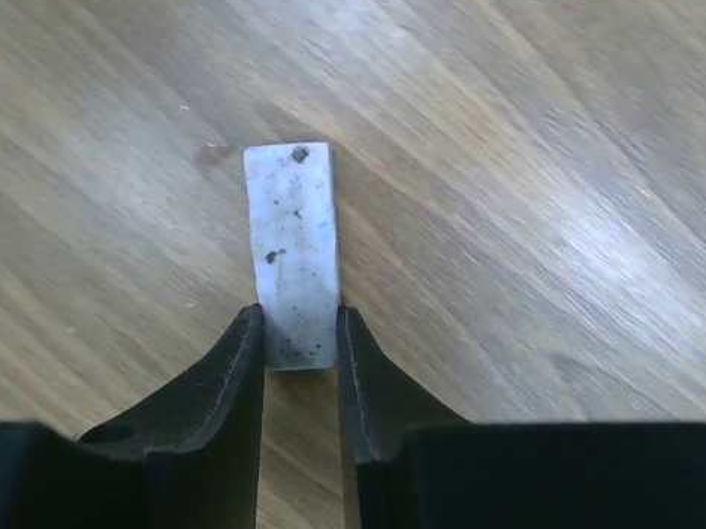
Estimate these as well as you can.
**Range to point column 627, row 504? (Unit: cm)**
3.3

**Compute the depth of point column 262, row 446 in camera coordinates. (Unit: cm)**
16.2

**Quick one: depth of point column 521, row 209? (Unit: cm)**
14.8

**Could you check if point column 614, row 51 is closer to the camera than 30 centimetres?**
Yes.

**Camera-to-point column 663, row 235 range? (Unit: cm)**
14.9

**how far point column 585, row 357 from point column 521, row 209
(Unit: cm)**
4.3

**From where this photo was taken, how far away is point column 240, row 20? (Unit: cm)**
13.9

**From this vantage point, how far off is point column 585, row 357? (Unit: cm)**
15.5

